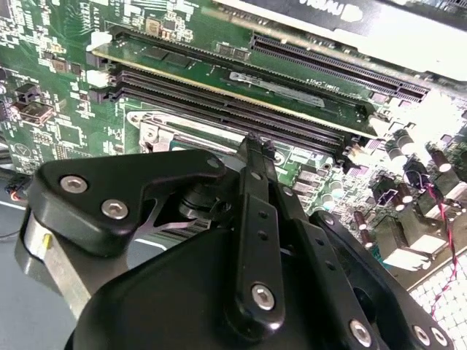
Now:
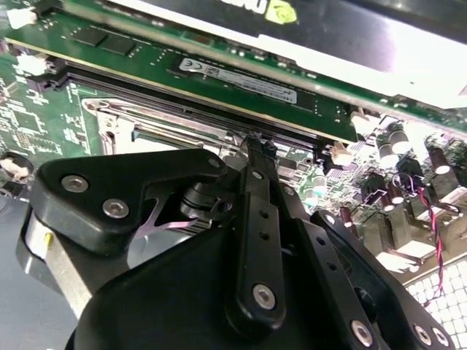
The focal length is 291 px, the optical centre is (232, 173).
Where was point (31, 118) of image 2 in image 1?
[75, 131]
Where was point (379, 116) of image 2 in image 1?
[388, 121]
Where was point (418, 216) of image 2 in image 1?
[426, 214]
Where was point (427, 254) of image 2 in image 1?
[437, 249]
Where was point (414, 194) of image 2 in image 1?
[423, 190]
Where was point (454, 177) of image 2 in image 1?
[455, 176]
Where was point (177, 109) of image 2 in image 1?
[215, 119]
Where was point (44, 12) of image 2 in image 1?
[116, 35]
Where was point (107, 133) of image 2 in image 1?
[146, 143]
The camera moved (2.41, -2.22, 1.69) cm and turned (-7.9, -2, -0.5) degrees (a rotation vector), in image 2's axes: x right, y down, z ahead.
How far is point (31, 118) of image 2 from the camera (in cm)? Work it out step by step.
Same point in image 1: (75, 131)
Lens distortion: small
Without the rotation = (75, 131) rotated by (7.9, 2, 0.5) degrees = (84, 89)
Shift in x = 84 - 31 = 53 px
Pixels from centre = 84 - 232 = -148 px
Depth = (focal length · move right - pixels from centre · move ahead) / shift = (291 · 2.41 - (-148) · 1.69) / 53 = (701.31 - (-250.12)) / 53 = 951.43 / 53 = 18.0 cm
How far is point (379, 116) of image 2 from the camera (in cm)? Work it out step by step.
Same point in image 1: (388, 121)
Lens distortion: small
Without the rotation = (388, 121) rotated by (7.9, 2, 0.5) degrees = (408, 78)
Shift in y = 78 - 116 = -38 px
Pixels from centre = 78 - 173 = -95 px
Depth = (focal length · move down - pixels from centre · move ahead) / shift = (291 · (-2.22) - (-95) · 1.69) / (-38) = (-646.02 - (-160.55)) / (-38) = -485.47 / (-38) = 12.8 cm
